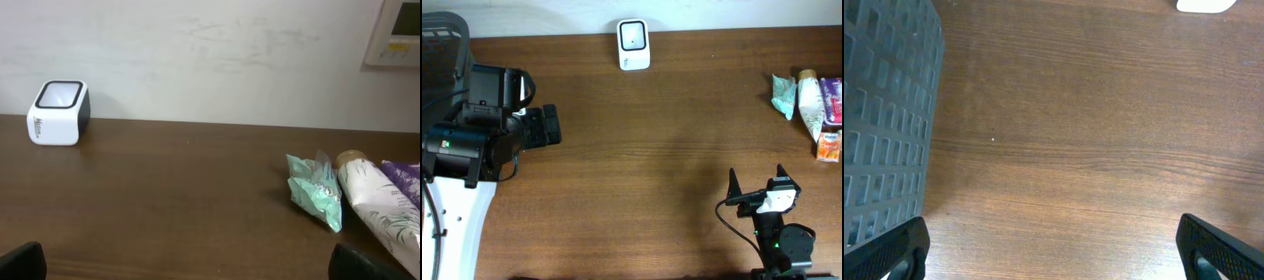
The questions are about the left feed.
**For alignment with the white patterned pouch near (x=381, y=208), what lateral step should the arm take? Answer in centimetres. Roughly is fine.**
It comes to 24 cm to the right.

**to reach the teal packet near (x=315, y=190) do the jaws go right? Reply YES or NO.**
YES

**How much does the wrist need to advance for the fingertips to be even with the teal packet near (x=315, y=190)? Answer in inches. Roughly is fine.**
It's 9 in.

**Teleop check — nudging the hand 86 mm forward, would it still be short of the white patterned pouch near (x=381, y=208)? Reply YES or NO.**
YES

